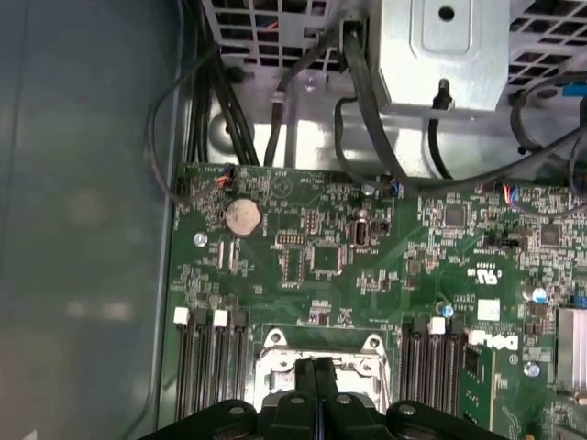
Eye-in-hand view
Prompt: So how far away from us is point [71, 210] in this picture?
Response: 0.115 metres

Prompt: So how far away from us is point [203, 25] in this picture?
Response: 0.200 metres

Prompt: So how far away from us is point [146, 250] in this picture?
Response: 0.180 metres

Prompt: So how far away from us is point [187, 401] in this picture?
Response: 0.202 metres

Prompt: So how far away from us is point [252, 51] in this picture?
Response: 0.206 metres

